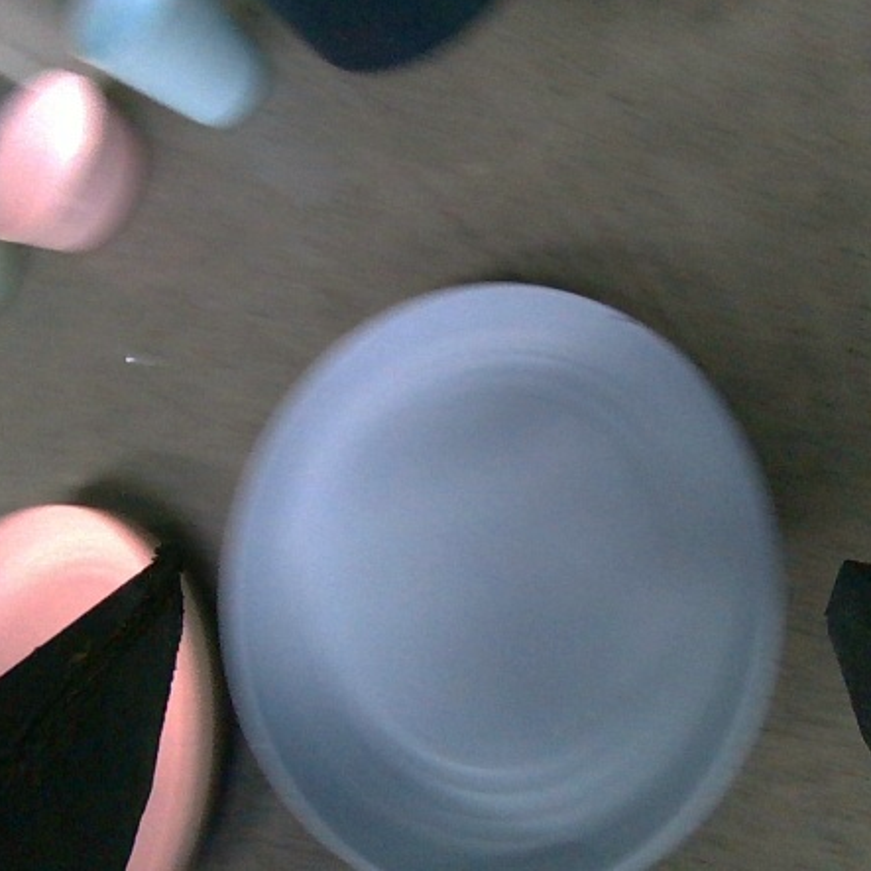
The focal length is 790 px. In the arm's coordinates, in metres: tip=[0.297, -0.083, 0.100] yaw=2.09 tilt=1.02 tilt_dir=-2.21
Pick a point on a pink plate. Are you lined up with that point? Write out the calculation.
Pink plate: at (42, 565)
Going straight down, the gripper lands at: (767, 661)
Error right in the image ≈ -0.360 m
Error up in the image ≈ 0.055 m
Image right, in the arm's axes = (cos(yaw), sin(yaw)) = (cos(2.09), sin(2.09)) = (-0.496, 0.868)
Image up, in the arm's axes = (-sin(yaw), cos(yaw)) = (-0.868, -0.496)
Move = error right * image right + error up * image up = -0.360 * (-0.496, 0.868) + 0.055 * (-0.868, -0.496) = (0.131, -0.340) m
New position = tip + move = (0.297, -0.083) + (0.131, -0.340) = (0.428, -0.423) m
Distance to move = sqrt(0.131^2 + (-0.340)^2) = 0.364 m
Lined up (within 0.02 m)? 0.364 >= 0.02, so no
